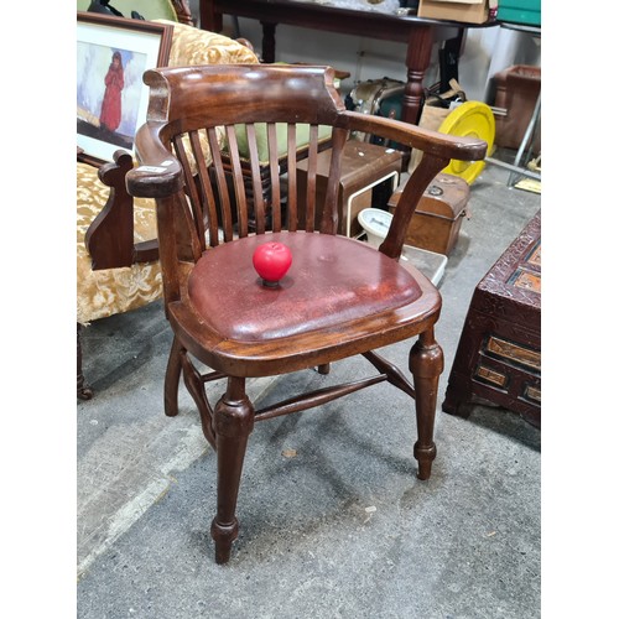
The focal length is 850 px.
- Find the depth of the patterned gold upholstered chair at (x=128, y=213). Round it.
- 171 centimetres
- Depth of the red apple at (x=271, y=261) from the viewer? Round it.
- 150 centimetres
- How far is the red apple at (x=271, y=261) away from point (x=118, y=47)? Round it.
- 86 centimetres
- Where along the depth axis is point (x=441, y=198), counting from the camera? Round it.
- 239 centimetres
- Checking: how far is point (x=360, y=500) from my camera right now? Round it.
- 172 centimetres
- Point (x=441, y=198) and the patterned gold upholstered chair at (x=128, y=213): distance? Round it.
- 101 centimetres
